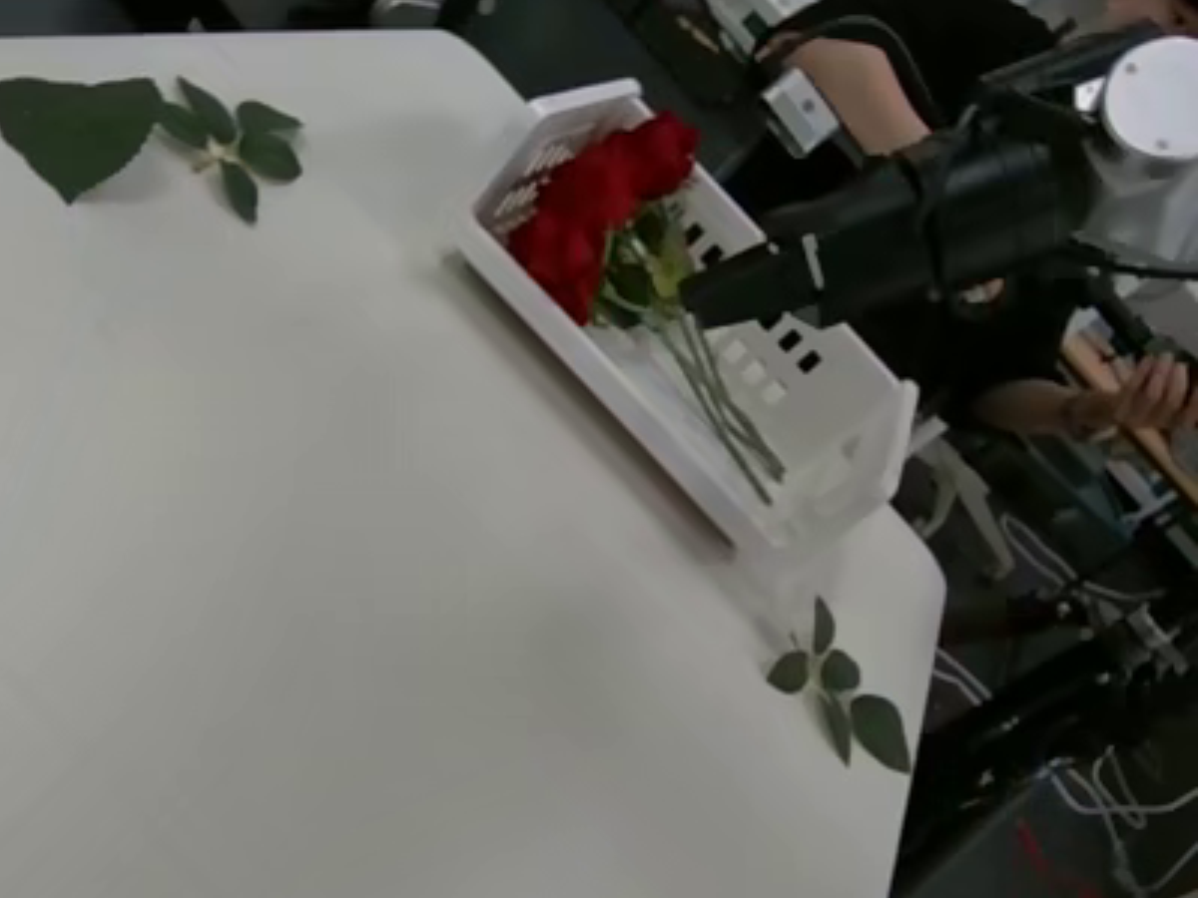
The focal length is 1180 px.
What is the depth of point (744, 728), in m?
0.74
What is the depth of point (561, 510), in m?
0.75
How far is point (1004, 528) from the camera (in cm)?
378.8
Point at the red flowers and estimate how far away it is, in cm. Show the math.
Pixel: (603, 211)
Opposite edges: (552, 168), (630, 223)
Size in pixels = sqrt((630 - 552)**2 + (223 - 168)**2) = 95 px
Real size ~ 7.4 cm
Depth = focal length * real size / size in pixels = 1180 * 7.4 / 95 = 91.9 cm
